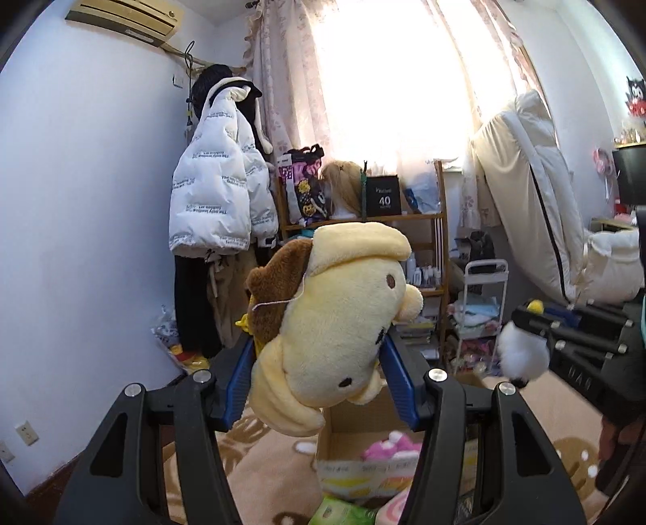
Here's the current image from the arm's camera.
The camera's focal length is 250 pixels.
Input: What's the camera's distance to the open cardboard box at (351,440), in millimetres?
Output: Roughly 331 mm from the viewpoint.
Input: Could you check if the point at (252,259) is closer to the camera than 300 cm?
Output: yes
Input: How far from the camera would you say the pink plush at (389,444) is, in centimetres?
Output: Its depth is about 26.9 cm.
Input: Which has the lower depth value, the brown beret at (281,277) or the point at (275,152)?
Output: The brown beret at (281,277) is in front.
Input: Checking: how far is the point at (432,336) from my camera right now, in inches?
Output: I'd say 41.1 in.
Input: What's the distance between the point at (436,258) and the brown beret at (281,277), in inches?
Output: Somewhere around 47.1 in.
